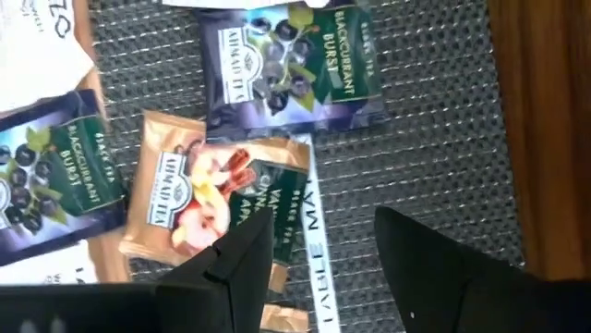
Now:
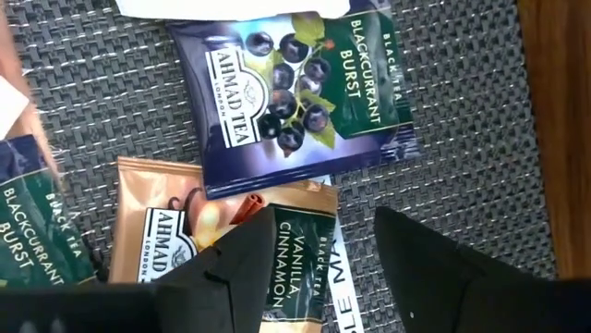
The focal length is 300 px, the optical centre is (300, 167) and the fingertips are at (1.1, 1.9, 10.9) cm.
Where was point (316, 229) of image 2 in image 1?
[293, 182]
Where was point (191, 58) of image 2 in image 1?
[208, 35]
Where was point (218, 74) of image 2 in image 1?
[226, 46]
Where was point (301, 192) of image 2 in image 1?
[282, 150]
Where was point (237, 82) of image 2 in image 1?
[240, 53]
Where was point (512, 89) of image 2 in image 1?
[480, 72]
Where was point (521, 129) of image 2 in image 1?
[489, 108]
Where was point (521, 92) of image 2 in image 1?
[489, 75]
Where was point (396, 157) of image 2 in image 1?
[368, 125]
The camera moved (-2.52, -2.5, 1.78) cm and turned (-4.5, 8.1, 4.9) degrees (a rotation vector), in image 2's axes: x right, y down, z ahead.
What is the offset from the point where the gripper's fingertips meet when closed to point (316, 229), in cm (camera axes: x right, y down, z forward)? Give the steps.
Match in image 1: (293, 182)
Lens distortion: small
With the camera's turn undone = (293, 182) rotated by (4.5, -8.1, -4.9) degrees = (251, 161)
Disparity in y = 161 − 229 = -68 px
Pixels from centre = 161 − 167 = -6 px
Depth = (focal length × move down − pixels from centre × move ahead) / disparity = (300 × (-2.5) − (-6) × 1.78) / (-68) = (-750 − (-10.68)) / (-68) = -739.32 / (-68) = 10.9 cm
Right of the camera = (x − centre x) × depth / focal length = (316 − 300) × 10.9 / 300 = 0.6 cm
Down from the camera = (y − centre y) × depth / focal length = (229 − 167) × 10.9 / 300 = 2.3 cm
Offset = (right, down, depth) − fingertips = (0.6, 2.3, 10.9) − (1.1, 1.9, 10.9) = (-0.5, 0.4, 0.0) cm
Would closing now pinch that exact spot? yes
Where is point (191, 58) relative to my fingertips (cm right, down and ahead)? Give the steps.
Match in image 1: (208, 35)
Lens distortion: small
With the camera's turn undone = (208, 35) rotated by (4.5, -8.1, -4.9) degrees = (141, 8)
Disparity in x = 141 − 191 = -50 px
Pixels from centre = 141 − 300 = -159 px
Depth = (focal length × move right − pixels from centre × move ahead) / disparity = (300 × (-2.52) − (-159) × 1.78) / (-50) = (-756 − (-283.02)) / (-50) = -472.98 / (-50) = 9.5 cm
Right of the camera = (x − centre x) × depth / focal length = (191 − 300) × 9.5 / 300 = -3.5 cm
Down from the camera = (y − centre y) × depth / focal length = (58 − 167) × 9.5 / 300 = -3.5 cm
Offset = (right, down, depth) − fingertips = (-3.5, -3.5, 9.5) − (1.1, 1.9, 10.9) = (-4.6, -5.4, -1.4) cm
Would closing now pinch that exact spot? no
